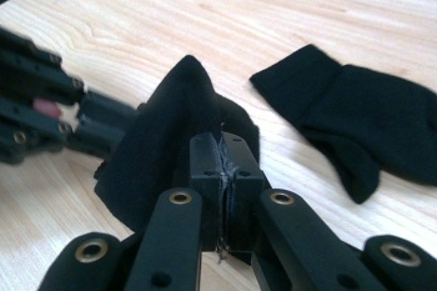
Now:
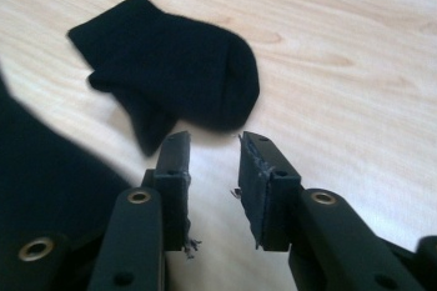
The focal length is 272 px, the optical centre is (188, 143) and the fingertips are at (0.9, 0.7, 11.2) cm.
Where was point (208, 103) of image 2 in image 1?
[418, 156]
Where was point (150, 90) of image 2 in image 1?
[353, 138]
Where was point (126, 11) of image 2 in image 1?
[302, 60]
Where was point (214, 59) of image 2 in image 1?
[413, 112]
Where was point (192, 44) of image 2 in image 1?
[383, 95]
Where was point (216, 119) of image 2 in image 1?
[429, 172]
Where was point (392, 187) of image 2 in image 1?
out of view
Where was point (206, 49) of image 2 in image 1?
[400, 101]
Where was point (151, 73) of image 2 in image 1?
[349, 121]
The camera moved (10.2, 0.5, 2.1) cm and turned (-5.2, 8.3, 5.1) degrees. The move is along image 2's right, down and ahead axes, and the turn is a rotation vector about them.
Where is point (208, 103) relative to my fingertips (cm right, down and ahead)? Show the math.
Match in image 1: (418, 156)
Lens distortion: small
Without the rotation = (418, 156) rotated by (5.2, -8.3, -5.1) degrees = (357, 114)
Shift in x = 357 − 208 = 149 px
Pixels from centre = 357 − 188 = 169 px
Depth = (focal length × move right − pixels from centre × move ahead) / shift = (272 × 10.2 − 169 × 2.1) / 149 = (2774.4 − 354.9) / 149 = 2419.5 / 149 = 16.2 cm
Right of the camera = (x − centre x) × depth / focal length = (208 − 188) × 16.2 / 272 = 1.2 cm
Down from the camera = (y − centre y) × depth / focal length = (103 − 143) × 16.2 / 272 = -2.4 cm
From the fingertips = (right, down, depth) − fingertips = (1.2, -2.4, 16.2) − (0.9, 0.7, 11.2) = (0.3, -3.1, 5.0) cm
Between the fingers? no
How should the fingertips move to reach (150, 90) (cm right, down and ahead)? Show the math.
Match in image 1: (353, 138)
Lens distortion: small
Without the rotation = (353, 138) rotated by (5.2, -8.3, -5.1) degrees = (302, 102)
Shift in x = 302 − 150 = 152 px
Pixels from centre = 302 − 188 = 114 px
Depth = (focal length × move right − pixels from centre × move ahead) / shift = (272 × 10.2 − 114 × 2.1) / 152 = (2774.4 − 239.4) / 152 = 2535 / 152 = 16.7 cm
Right of the camera = (x − centre x) × depth / focal length = (150 − 188) × 16.7 / 272 = -2.3 cm
Down from the camera = (y − centre y) × depth / focal length = (90 − 143) × 16.7 / 272 = -3.3 cm
From the fingertips = (right, down, depth) − fingertips = (-2.3, -3.3, 16.7) − (0.9, 0.7, 11.2) = (-3.2, -4.0, 5.5) cm
Between the fingers? no
